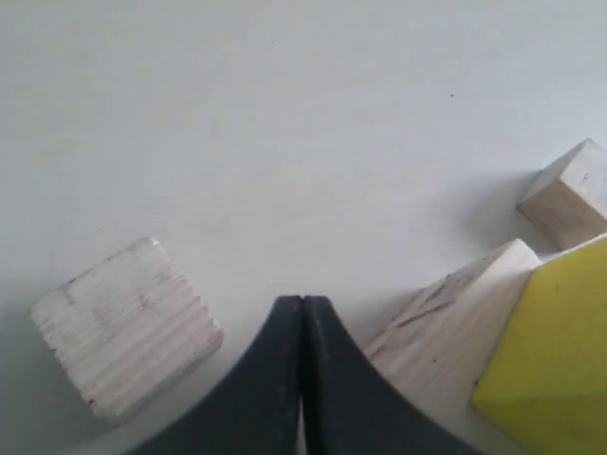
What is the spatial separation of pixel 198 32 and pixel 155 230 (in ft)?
0.43

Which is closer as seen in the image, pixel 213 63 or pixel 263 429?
pixel 263 429

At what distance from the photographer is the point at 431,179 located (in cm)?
28.0

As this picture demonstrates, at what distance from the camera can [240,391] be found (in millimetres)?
74

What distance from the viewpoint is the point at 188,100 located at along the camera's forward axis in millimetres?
266

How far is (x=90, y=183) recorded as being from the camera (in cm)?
23.5

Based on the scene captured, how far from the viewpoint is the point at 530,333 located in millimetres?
150

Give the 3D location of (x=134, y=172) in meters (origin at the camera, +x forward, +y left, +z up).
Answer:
(0.243, 0.086, 0.018)

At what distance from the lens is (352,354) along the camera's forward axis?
0.09m

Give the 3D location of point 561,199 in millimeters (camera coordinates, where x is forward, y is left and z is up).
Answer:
(259, -142, 4)

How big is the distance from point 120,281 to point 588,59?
361mm

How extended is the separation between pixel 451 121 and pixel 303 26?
0.375ft

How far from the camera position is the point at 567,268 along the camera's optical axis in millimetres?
156

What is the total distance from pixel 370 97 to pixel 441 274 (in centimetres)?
11.8

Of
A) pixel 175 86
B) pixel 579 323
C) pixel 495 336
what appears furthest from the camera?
pixel 175 86

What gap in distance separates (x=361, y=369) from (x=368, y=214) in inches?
7.20

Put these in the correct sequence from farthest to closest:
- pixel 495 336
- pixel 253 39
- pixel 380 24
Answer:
pixel 380 24 → pixel 253 39 → pixel 495 336

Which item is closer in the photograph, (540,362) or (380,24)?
(540,362)

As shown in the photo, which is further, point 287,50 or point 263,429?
point 287,50

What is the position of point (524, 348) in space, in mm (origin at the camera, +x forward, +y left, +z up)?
(147, -70, -44)

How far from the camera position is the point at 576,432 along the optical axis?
0.425 feet

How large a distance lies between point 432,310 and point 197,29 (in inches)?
8.43

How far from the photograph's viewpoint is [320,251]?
0.811 ft
